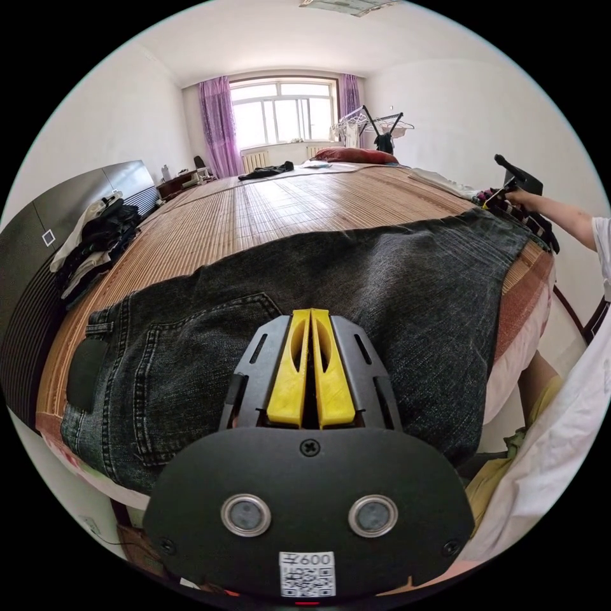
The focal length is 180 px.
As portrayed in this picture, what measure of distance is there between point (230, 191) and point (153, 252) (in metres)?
0.645

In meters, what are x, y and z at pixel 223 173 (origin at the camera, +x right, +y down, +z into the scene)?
(-1.879, -3.041, 3.018)

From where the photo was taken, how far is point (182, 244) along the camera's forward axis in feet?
1.439

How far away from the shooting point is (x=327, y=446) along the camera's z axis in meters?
0.047

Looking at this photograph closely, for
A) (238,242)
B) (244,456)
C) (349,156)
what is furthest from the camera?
(349,156)

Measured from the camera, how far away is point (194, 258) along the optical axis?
0.366 metres

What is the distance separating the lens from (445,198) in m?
0.581

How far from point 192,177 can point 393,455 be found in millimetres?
2897

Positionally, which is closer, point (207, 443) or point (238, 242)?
point (207, 443)

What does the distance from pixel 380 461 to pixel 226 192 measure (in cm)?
121.6

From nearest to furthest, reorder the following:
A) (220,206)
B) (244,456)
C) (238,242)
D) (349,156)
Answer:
(244,456)
(238,242)
(220,206)
(349,156)

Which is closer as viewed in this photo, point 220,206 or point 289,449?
point 289,449

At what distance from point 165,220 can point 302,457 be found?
3.661 feet

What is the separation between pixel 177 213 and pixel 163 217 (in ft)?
0.491

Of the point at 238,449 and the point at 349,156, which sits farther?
the point at 349,156

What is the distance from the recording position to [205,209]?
66.7 cm

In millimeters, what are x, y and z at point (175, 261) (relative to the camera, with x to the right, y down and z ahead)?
(-335, -124, 371)

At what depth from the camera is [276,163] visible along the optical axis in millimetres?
3316

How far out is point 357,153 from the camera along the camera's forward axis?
1262mm

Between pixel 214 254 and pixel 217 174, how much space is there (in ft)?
13.982

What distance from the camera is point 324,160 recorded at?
1454mm

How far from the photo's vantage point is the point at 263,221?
46.6cm

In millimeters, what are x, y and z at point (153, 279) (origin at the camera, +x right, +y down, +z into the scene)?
(-369, -75, 331)
